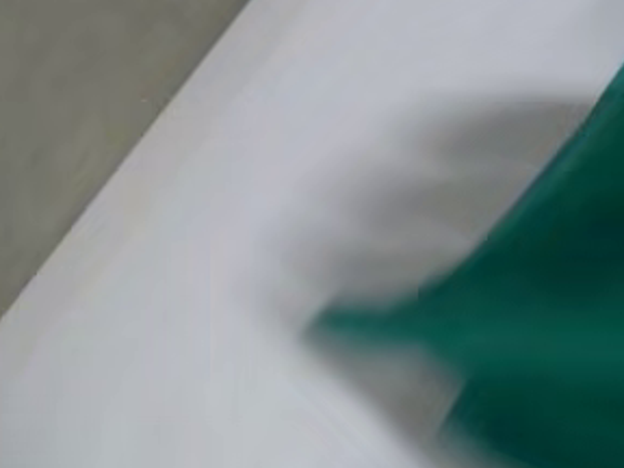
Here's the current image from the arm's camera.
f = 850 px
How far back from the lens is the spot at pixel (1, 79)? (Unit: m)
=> It's about 0.567 meters away.
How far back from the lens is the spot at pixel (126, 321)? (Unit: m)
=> It's about 0.355 meters away.
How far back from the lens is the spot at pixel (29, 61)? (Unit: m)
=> It's about 0.571 meters away.
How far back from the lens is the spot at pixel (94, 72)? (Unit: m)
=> It's about 0.587 meters away.
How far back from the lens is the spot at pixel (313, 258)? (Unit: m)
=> It's about 0.257 meters away.
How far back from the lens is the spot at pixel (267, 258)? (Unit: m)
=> It's about 0.281 meters away.
